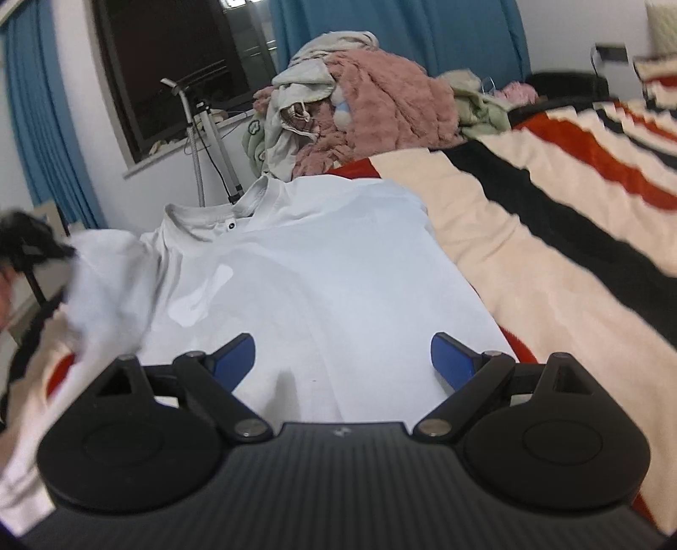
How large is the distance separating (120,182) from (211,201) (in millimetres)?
673

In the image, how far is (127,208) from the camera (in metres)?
1.533

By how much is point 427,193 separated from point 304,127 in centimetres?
77.4

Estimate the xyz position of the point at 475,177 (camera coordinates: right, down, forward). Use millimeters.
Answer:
(186, -122, 406)

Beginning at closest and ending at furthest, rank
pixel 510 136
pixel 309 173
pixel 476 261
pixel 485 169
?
pixel 476 261 < pixel 485 169 < pixel 510 136 < pixel 309 173

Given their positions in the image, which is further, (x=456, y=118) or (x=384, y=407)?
(x=456, y=118)

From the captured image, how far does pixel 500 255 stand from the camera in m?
0.276

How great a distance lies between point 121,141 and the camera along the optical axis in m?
1.374

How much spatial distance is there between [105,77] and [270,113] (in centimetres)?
122.8

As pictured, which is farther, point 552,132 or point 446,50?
point 446,50

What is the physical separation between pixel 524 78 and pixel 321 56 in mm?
1309

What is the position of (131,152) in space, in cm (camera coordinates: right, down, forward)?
(-122.9, -64.8, 143.0)

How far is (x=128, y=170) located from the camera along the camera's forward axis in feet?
4.709

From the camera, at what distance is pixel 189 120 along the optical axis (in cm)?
115.2

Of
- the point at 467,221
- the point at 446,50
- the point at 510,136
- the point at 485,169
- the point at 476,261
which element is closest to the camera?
the point at 476,261

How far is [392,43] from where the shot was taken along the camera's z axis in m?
1.311

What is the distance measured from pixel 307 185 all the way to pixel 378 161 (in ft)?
0.509

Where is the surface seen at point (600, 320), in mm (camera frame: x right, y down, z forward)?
(192, 43, 174)

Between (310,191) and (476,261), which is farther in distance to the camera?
(310,191)

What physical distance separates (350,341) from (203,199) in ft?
4.305

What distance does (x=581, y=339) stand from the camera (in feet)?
0.557

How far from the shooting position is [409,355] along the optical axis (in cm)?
18.6

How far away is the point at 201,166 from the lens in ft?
4.422
